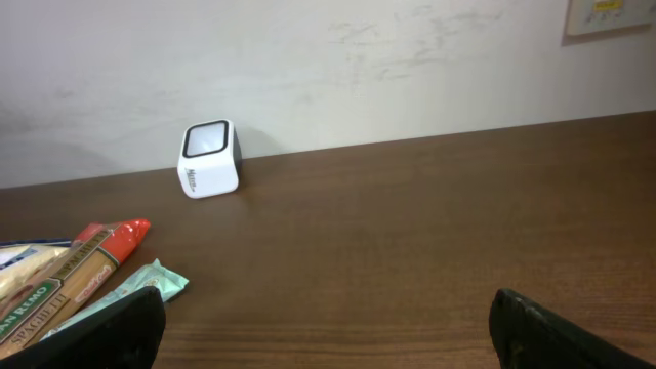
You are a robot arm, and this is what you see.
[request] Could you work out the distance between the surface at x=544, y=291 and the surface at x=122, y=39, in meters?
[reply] About 0.702 m, straight-line.
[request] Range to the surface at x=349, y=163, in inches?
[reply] Looks like 22.4 in.
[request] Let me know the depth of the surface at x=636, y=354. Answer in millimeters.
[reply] That's 232 mm.
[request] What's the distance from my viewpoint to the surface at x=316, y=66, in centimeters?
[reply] The surface at x=316, y=66 sits about 57.2 cm away.
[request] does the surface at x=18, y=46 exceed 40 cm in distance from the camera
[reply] Yes
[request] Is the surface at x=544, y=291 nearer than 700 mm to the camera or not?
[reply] Yes
